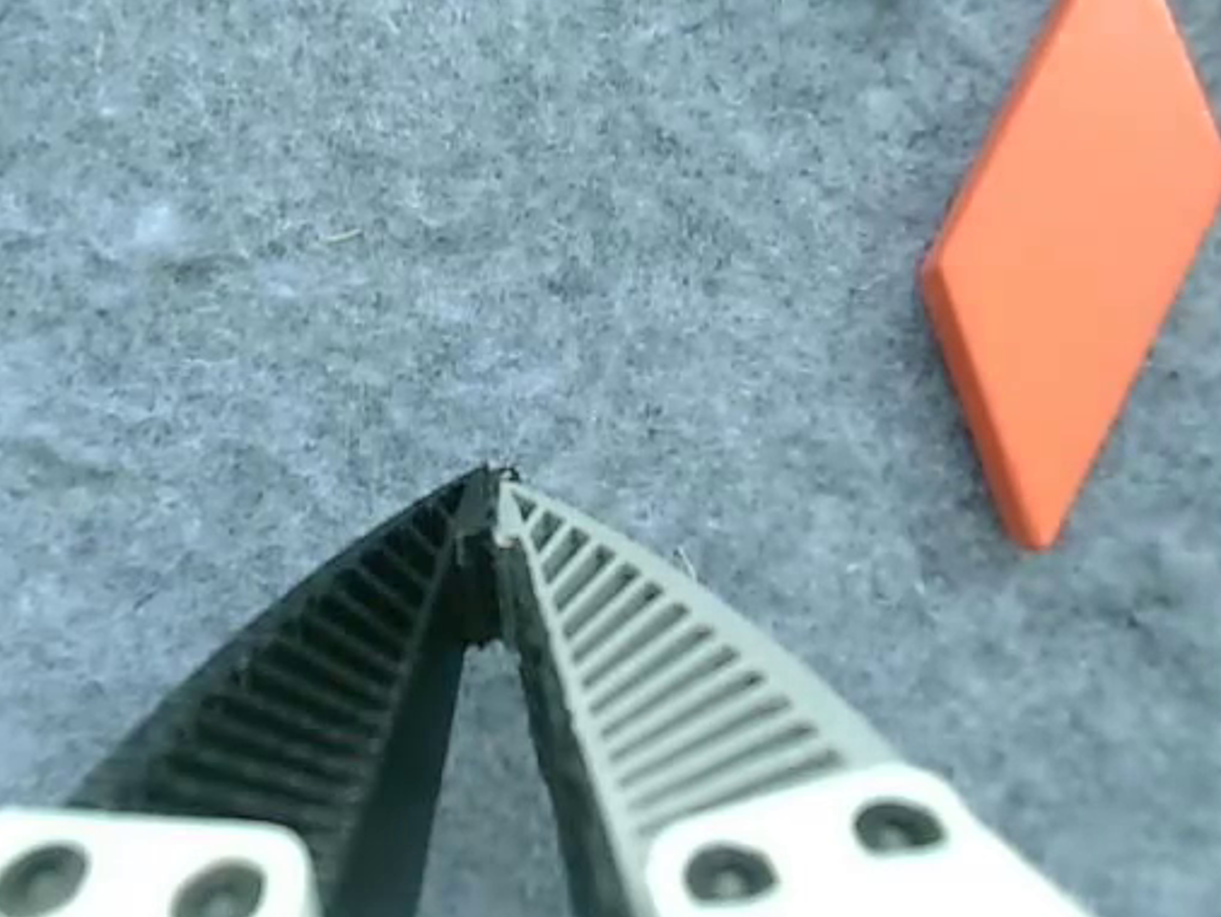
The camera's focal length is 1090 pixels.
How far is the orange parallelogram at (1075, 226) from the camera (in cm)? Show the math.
Physical size ≈ 2.6 cm
Opposite edges: (970, 174), (1182, 280)
Size in pixels = √((1182 − 970)² + (280 − 174)²) = 237 px
Depth = focal length × physical size ÷ size in pixels = 1090 × 2.6 ÷ 237 = 12.0 cm
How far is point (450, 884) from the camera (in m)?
0.129
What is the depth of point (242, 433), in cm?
13.7
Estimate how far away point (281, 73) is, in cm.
14.0
